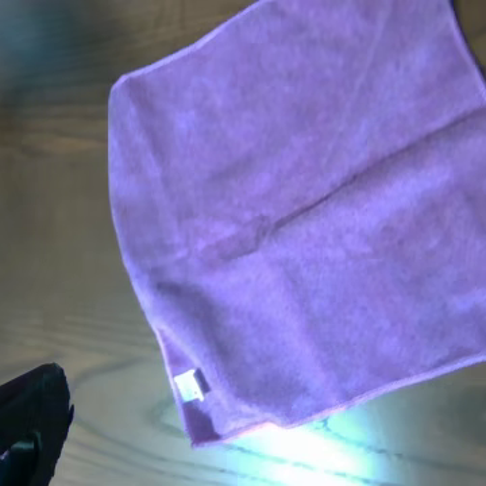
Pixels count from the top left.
<question>Right or left: which way would the purple cloth located at (351, 261) need to move to be horizontally centred in the frame?</question>
<answer>Left.</answer>
<question>how far and which way, in camera directions (left/right, up/down, forward/back), is the purple cloth located at (351, 261) from the white label located at (189, 386)?</question>
<answer>Right by 4.6 in, up by 3.9 in, back by 1.8 in.</answer>
